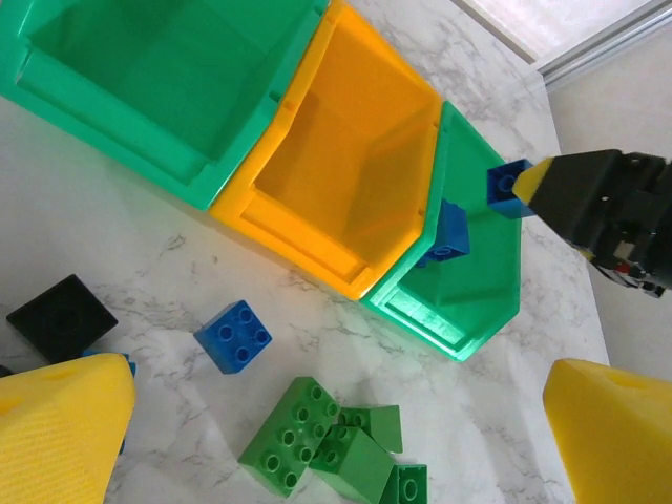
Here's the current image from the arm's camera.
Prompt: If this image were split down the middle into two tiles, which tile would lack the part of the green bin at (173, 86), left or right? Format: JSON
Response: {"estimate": "right"}

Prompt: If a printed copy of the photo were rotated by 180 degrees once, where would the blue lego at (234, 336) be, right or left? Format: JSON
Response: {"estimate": "right"}

